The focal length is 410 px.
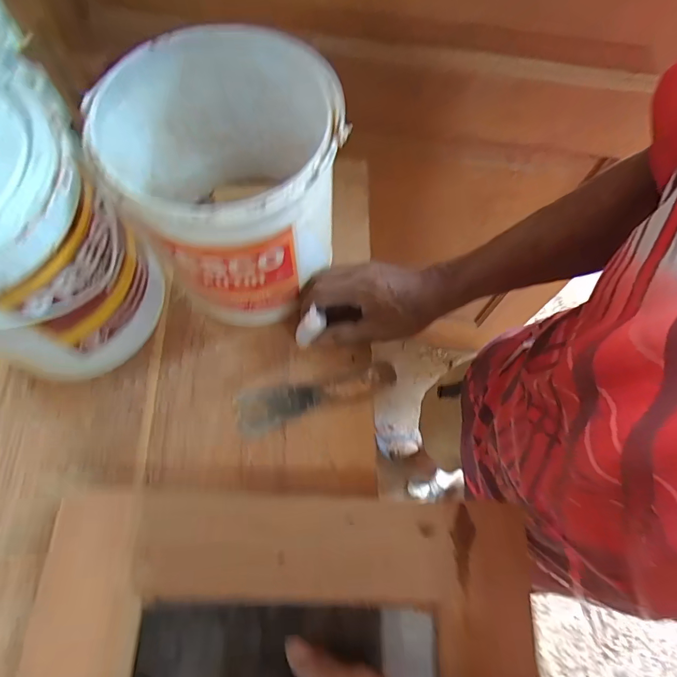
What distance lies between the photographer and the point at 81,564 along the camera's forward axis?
360mm

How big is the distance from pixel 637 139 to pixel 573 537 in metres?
0.596

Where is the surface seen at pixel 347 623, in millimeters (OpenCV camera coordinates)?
(7, 248, 356)

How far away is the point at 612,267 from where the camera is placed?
1.018 ft

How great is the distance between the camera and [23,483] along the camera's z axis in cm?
38.4

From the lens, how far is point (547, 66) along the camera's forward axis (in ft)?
1.786

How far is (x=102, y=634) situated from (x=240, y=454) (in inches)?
6.99

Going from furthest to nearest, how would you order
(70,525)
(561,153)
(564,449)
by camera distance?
(561,153) → (70,525) → (564,449)

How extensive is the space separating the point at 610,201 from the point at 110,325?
18.76 inches

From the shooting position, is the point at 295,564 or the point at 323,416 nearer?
the point at 295,564

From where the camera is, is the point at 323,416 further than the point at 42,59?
No

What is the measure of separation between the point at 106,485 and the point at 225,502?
0.397 ft

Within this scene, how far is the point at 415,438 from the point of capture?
4.034 feet

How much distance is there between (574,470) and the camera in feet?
1.003

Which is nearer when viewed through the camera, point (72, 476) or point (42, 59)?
point (72, 476)

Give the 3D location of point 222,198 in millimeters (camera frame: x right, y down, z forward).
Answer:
(-132, -159, 463)

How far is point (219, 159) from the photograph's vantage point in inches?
16.67

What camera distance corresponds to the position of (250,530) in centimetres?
34.8

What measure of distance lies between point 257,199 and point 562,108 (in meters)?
0.552

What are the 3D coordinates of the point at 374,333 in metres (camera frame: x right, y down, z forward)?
(0.036, -0.005, 0.404)

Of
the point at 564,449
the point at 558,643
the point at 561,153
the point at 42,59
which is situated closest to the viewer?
the point at 564,449

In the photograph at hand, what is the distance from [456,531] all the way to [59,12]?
2.526 ft

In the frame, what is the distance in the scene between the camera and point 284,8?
53.1 centimetres
